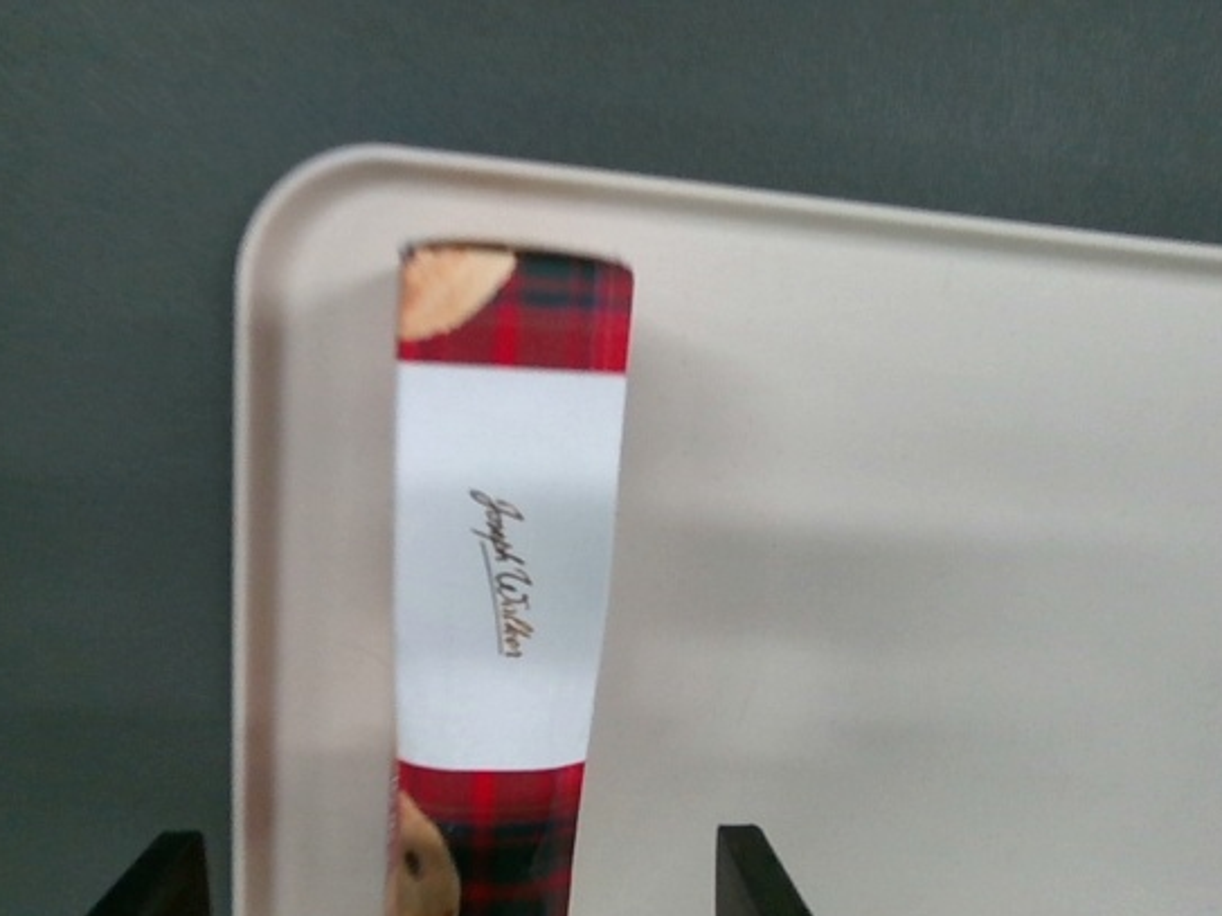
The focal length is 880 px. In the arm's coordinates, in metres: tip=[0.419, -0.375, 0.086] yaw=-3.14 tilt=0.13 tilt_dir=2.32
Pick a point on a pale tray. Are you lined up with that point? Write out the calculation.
Pale tray: at (917, 566)
Where the gripper would land: (454, 831)
Error right in the image ~ 0.134 m
Error up in the image ~ 0.024 m
Image right, in the arm's axes = (cos(yaw), sin(yaw)) = (cos(-3.14), sin(-3.14)) = (-1.000, -0.002)
Image up, in the arm's axes = (-sin(yaw), cos(yaw)) = (0.002, -1.000)
Move = error right * image right + error up * image up = 0.134 * (-1.000, -0.002) + 0.024 * (0.002, -1.000) = (-0.134, -0.024) m
Goal = tip + move = (0.419, -0.375) + (-0.134, -0.024) = (0.285, -0.399) m
Length of the move = sqrt((-0.134)**2 + (-0.024)**2) = 0.136 m
Lined up (within 0.02 m)? 0.136 >= 0.02, so no
